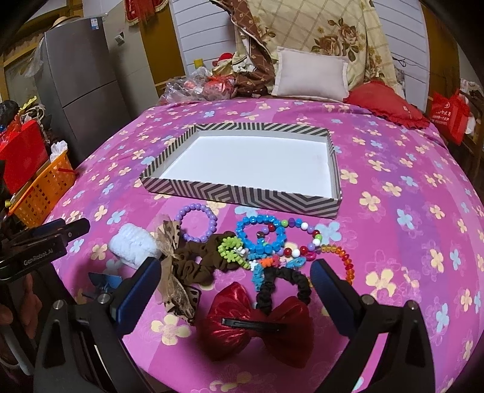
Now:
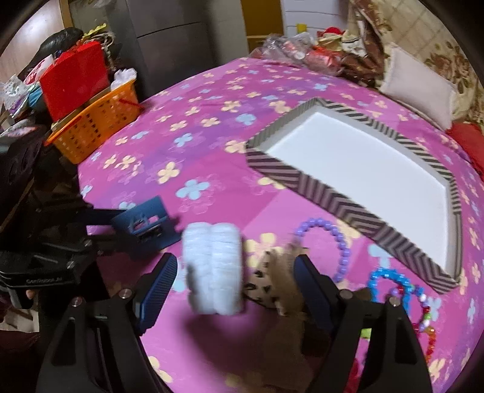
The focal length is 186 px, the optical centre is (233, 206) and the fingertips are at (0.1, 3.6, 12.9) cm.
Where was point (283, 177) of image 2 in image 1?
[165, 188]
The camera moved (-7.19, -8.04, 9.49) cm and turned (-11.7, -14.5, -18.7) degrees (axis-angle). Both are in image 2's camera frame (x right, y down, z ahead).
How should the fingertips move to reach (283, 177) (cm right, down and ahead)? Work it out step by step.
Same point in image 1: (165, 188)
Lens distortion: too large to triangulate
Depth ≈ 20.8 cm
Right of the camera ≈ 5.8 cm
Down from the camera ≈ -3.5 cm
Offset = (right, down, depth) - fingertips = (5.8, -3.5, 20.8) - (0.1, 3.6, 12.9) = (5.7, -7.1, 7.9) cm
Would the fingertips close on that exact spot? no
